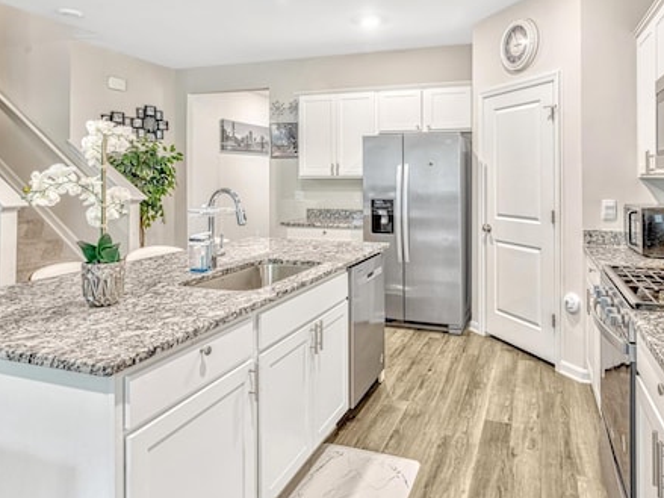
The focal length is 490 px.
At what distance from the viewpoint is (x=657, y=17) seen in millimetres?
2398

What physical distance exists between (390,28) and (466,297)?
2.48 m

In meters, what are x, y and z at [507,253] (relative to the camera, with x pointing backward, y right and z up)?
(-3.82, 1.41, -0.04)

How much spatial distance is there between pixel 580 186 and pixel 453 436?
71.1 inches

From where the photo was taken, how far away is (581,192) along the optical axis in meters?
3.10

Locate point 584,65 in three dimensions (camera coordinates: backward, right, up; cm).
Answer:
(-303, 165, 119)

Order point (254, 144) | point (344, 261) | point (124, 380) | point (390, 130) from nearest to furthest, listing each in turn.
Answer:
point (124, 380), point (344, 261), point (390, 130), point (254, 144)

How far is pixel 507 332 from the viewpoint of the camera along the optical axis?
3873 mm

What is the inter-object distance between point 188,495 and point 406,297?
3.17 m

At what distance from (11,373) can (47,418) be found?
0.15m

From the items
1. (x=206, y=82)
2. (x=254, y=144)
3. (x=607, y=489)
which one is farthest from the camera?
(x=254, y=144)

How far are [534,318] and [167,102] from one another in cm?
479

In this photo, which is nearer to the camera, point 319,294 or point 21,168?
point 319,294

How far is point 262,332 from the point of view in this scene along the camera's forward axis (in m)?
1.77

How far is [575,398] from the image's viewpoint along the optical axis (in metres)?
2.88

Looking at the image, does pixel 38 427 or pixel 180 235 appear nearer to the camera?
pixel 38 427

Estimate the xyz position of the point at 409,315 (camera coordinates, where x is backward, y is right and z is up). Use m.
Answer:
(-4.39, 0.71, -0.60)

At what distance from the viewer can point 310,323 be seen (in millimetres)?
2164

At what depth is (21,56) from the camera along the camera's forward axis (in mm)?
5083

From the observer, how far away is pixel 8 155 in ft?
17.1

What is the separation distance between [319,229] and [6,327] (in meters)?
3.63

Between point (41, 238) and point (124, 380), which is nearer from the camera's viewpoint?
point (124, 380)

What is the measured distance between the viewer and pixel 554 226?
10.9ft
